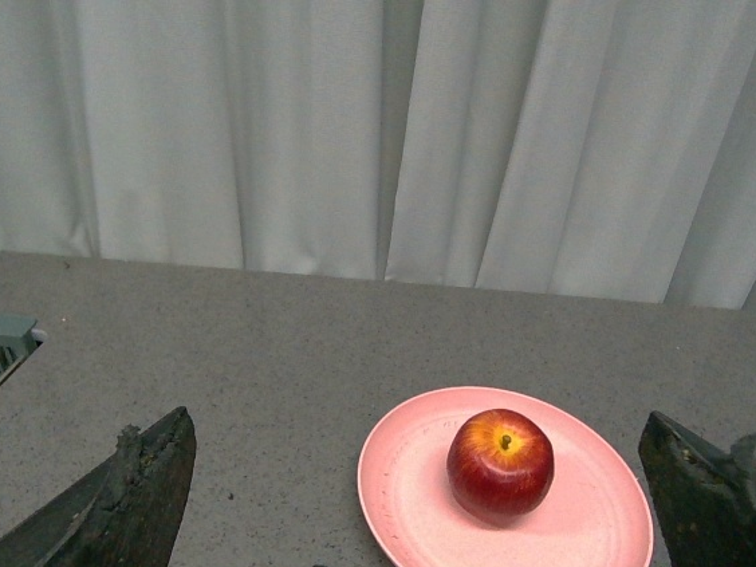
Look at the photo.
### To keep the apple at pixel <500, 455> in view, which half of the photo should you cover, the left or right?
left

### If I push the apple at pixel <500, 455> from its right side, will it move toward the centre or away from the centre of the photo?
toward the centre

